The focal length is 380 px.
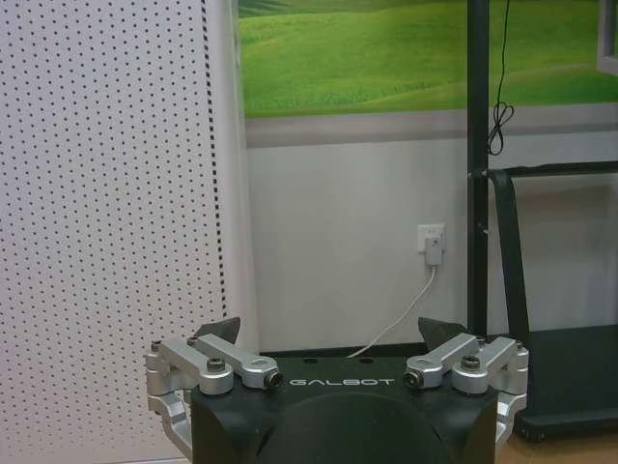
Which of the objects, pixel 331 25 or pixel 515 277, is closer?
pixel 515 277

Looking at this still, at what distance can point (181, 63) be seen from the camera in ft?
1.905

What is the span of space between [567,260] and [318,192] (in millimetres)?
817

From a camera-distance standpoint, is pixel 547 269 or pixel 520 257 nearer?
pixel 520 257

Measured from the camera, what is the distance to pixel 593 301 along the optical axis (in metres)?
1.212

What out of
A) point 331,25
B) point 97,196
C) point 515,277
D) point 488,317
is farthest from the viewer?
point 488,317

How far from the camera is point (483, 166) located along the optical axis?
0.998m

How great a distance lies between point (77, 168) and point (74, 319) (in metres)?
0.245

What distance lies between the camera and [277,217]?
1.141m

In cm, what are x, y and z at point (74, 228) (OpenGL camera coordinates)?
(-37.7, 1.6, -60.2)

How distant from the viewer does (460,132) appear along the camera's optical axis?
1.123 metres

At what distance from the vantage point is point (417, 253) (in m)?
1.170

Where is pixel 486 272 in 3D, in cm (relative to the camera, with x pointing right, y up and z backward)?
(48.1, -9.2, -104.2)

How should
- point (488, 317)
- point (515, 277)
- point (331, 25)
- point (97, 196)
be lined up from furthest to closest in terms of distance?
point (488, 317) → point (331, 25) → point (515, 277) → point (97, 196)

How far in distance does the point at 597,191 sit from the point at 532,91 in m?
0.374

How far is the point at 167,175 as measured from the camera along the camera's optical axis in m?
0.599

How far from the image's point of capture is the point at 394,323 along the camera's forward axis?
119.5 centimetres

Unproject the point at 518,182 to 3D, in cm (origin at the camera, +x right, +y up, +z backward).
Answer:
(62.9, 17.2, -114.9)

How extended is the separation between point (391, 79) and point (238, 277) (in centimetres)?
78.3

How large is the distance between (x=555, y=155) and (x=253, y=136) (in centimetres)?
91.6

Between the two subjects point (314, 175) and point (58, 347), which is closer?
point (58, 347)

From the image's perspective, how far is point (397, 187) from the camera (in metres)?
1.143

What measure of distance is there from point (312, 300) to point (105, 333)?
0.652 m
